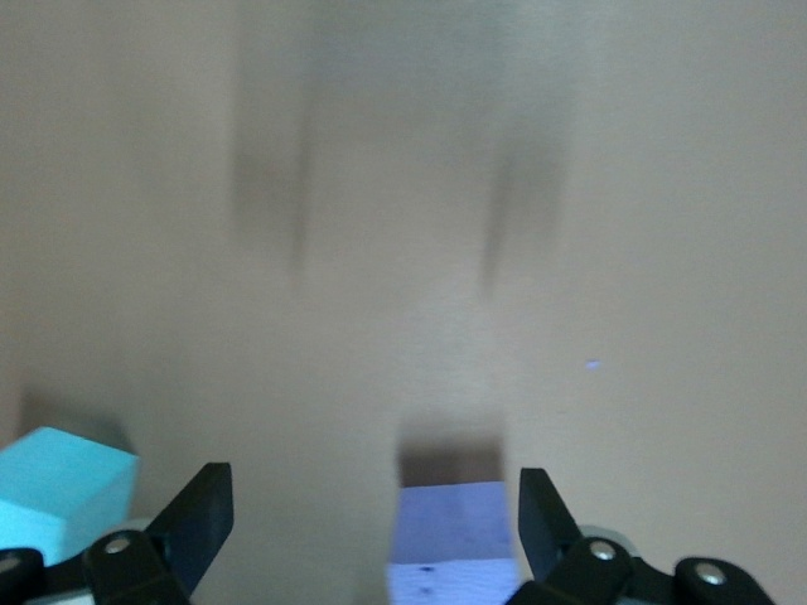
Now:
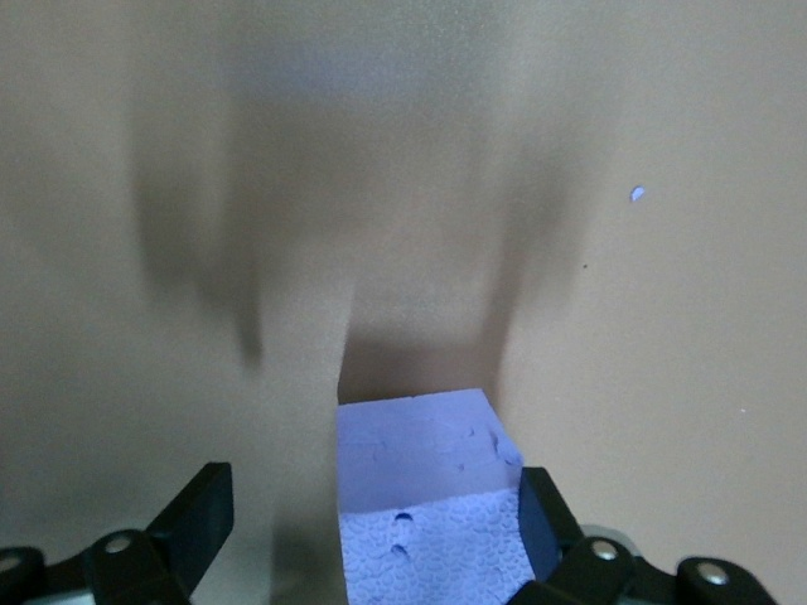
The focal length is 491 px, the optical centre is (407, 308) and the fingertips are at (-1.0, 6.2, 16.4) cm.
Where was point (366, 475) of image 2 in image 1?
[412, 539]
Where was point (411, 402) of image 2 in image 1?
[447, 489]
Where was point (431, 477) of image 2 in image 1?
[454, 543]
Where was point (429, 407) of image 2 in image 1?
[458, 494]
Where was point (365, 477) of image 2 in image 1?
[411, 540]
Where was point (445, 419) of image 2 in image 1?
[469, 503]
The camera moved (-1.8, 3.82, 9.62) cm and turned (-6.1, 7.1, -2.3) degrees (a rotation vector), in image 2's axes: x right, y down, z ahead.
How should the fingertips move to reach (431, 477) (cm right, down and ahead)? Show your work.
Same point in image 1: (454, 543)
Lens distortion: small
With the camera's turn undone = (454, 543) rotated by (6.1, -7.1, 2.3) degrees = (384, 481)
Disparity in x = 384 - 431 = -47 px
Pixels from centre = 384 - 407 = -23 px
Depth = (focal length · move right - pixels from centre · move ahead) / disparity = (491 · (-1.8) - (-23) · 9.62) / (-47) = (-883.8 - (-221.26)) / (-47) = -662.54 / (-47) = 14.1 cm
Right of the camera = (x - centre x) · depth / focal length = (431 - 407) · 14.1 / 491 = 0.7 cm
Down from the camera = (y - centre y) · depth / focal length = (477 - 308) · 14.1 / 491 = 4.9 cm
Offset = (right, down, depth) - fingertips = (0.7, 4.9, 14.1) - (-1.0, 6.2, 16.4) = (1.7, -1.3, -2.3) cm
Would closing now pinch that exact spot? maybe
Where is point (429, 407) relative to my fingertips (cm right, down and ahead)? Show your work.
Same point in image 1: (458, 494)
Lens distortion: small
With the camera's turn undone = (458, 494) rotated by (6.1, -7.1, 2.3) degrees = (390, 436)
Disparity in x = 390 - 429 = -39 px
Pixels from centre = 390 - 407 = -17 px
Depth = (focal length · move right - pixels from centre · move ahead) / disparity = (491 · (-1.8) - (-17) · 9.62) / (-39) = (-883.8 - (-163.54)) / (-39) = -720.26 / (-39) = 18.5 cm
Right of the camera = (x - centre x) · depth / focal length = (429 - 407) · 18.5 / 491 = 0.8 cm
Down from the camera = (y - centre y) · depth / focal length = (407 - 308) · 18.5 / 491 = 3.7 cm
Offset = (right, down, depth) - fingertips = (0.8, 3.7, 18.5) - (-1.0, 6.2, 16.4) = (1.8, -2.5, 2.1) cm
Would closing now pinch that exact spot? no
